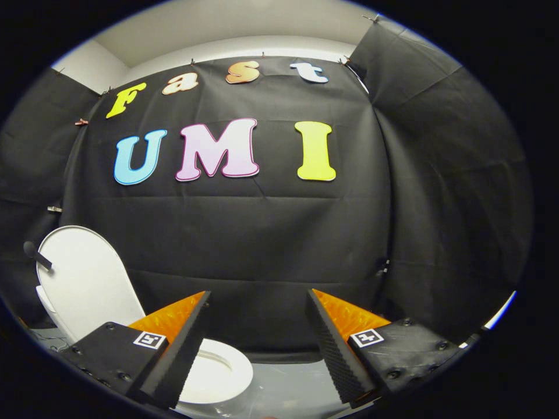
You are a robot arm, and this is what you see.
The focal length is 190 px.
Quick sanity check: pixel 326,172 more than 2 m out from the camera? nope
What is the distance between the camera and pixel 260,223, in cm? 72.4
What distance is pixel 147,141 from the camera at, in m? 0.755
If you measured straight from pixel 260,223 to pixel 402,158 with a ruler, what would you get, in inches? 28.9
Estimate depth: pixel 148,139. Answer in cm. 75.7
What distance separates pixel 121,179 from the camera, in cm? 71.3
